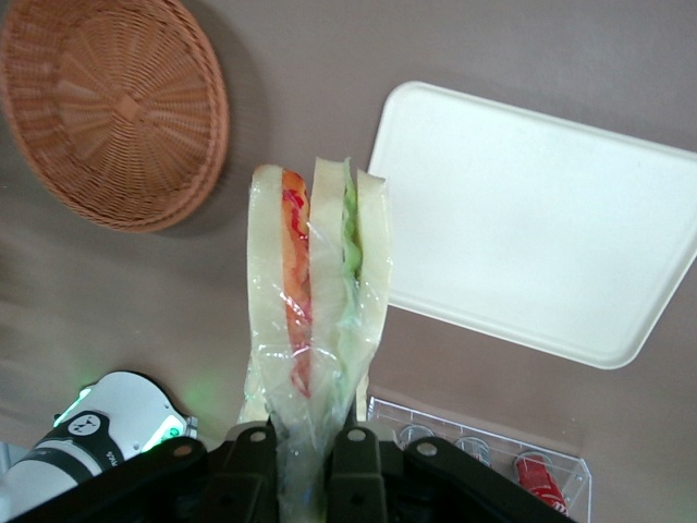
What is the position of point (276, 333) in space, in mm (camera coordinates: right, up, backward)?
(-23, -20, -128)

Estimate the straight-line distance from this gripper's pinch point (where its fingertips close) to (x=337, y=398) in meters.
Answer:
0.04

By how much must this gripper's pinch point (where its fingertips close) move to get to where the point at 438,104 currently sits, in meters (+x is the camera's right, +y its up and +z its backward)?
(0.109, 0.234, -0.304)

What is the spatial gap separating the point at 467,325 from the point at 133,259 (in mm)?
483

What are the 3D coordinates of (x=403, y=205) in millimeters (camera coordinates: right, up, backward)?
(63, 75, -512)

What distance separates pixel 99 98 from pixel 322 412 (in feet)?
1.86

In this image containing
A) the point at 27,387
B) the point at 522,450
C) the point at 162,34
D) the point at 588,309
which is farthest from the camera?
the point at 27,387

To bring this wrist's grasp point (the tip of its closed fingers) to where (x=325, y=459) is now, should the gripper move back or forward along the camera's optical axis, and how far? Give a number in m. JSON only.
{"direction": "back", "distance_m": 0.046}

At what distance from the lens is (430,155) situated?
1.599 feet

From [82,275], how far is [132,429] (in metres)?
0.24

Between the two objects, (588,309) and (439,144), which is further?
(588,309)

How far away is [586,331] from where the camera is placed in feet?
1.73

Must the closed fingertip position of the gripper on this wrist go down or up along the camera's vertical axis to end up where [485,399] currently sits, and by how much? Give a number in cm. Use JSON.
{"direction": "down", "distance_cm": 13.1}

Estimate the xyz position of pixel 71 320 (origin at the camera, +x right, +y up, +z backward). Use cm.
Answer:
(-45.1, -8.6, -67.6)

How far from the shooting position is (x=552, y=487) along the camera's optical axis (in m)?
0.55

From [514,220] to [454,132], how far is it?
125 millimetres

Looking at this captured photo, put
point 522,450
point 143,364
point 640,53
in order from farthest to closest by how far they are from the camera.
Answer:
1. point 143,364
2. point 522,450
3. point 640,53

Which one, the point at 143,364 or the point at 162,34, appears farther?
the point at 143,364

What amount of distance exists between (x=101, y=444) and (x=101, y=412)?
0.05 meters

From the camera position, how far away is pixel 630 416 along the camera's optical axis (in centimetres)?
55.6

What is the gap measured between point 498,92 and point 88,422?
2.209 ft

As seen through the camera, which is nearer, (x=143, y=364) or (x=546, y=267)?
(x=546, y=267)

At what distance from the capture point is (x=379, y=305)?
132mm

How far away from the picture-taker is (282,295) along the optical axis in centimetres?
13.0

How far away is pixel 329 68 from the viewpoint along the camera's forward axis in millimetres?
479

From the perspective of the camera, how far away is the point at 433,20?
44.4cm

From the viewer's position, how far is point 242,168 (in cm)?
53.6
